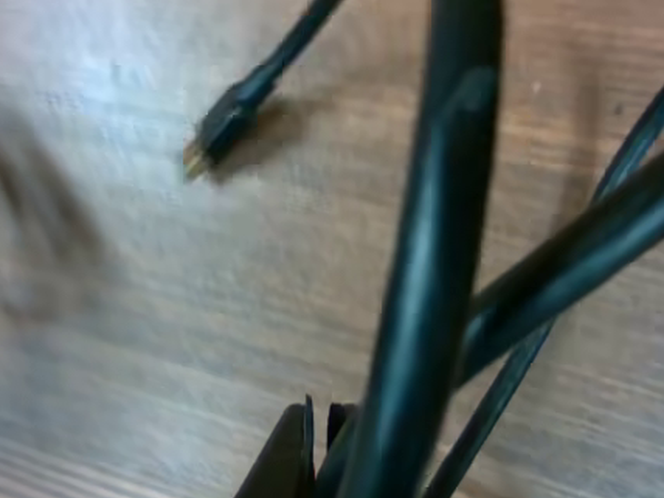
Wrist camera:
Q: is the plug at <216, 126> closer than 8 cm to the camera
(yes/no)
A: no
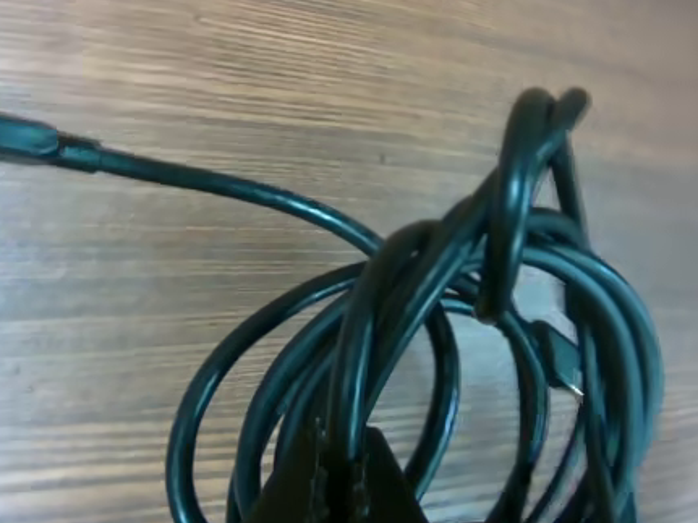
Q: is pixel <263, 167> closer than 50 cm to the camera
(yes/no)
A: yes
